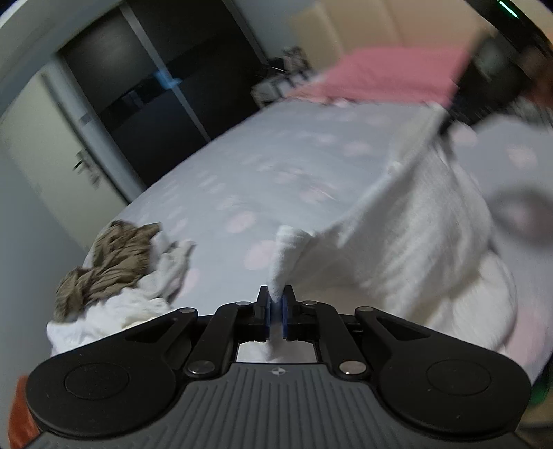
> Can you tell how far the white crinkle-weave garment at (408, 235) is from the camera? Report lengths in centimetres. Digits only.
19.0
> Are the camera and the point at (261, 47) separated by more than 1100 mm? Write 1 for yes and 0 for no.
1
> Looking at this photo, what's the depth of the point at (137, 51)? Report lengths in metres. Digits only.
1.673
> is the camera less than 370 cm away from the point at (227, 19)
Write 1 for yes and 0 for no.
1
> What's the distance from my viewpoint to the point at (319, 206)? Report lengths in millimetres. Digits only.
484
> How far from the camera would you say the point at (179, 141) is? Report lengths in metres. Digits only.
2.218
